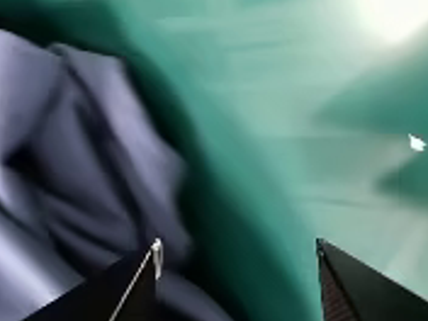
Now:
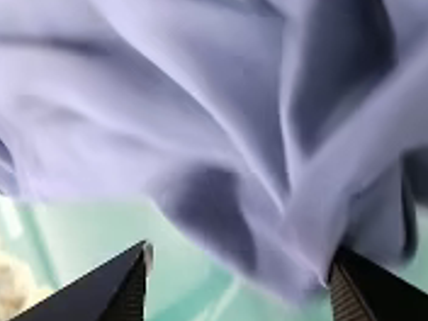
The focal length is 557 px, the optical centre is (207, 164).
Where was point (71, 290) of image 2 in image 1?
on the gripper
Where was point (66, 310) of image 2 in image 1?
on the gripper
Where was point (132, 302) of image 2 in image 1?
on the gripper
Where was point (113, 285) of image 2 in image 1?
on the gripper
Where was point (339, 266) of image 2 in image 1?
on the gripper
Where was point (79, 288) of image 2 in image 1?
on the gripper
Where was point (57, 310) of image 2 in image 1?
on the gripper
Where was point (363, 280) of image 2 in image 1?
on the gripper
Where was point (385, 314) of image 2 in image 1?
on the gripper
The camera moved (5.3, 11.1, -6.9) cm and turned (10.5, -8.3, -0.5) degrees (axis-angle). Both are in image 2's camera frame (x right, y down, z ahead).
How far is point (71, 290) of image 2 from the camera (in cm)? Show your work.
In image 1: it moves with the camera, so can't triangulate
Depth ≈ 15.3 cm
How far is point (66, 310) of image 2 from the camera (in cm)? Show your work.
In image 1: it moves with the camera, so can't triangulate
Depth ≈ 14.2 cm
